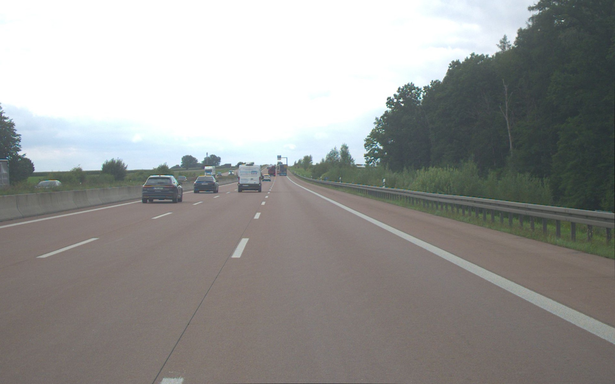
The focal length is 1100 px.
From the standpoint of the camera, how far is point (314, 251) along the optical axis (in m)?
21.6

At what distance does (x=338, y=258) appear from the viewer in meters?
19.7

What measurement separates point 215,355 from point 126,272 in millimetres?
7776

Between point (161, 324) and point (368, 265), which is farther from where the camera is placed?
point (368, 265)

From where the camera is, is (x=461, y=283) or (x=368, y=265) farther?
(x=368, y=265)

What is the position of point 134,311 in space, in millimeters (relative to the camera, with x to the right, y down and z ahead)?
(-1893, 1358, 12160)

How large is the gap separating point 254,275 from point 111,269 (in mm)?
2536

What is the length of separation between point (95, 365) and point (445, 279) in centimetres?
816

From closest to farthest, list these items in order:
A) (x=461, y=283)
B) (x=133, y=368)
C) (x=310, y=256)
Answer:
(x=133, y=368) < (x=461, y=283) < (x=310, y=256)

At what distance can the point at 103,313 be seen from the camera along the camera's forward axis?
12.0 m

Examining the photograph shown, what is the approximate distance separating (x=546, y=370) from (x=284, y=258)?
11182mm

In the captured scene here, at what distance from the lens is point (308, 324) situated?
36.6 ft

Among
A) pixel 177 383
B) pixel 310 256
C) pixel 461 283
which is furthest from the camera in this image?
pixel 310 256

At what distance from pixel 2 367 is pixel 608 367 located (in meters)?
4.78

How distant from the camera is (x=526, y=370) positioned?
337 inches

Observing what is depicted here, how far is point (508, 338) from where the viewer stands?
33.6 ft

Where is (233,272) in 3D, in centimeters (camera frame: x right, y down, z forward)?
(-111, 130, 1700)

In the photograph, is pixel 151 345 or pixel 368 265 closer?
pixel 151 345

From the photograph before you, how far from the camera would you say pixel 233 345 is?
9.80 meters

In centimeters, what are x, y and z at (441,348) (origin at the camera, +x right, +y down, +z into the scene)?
(120, 141, 969)

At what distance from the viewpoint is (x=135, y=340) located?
10.0m

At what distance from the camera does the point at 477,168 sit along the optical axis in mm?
72030

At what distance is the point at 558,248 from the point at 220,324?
1303 cm
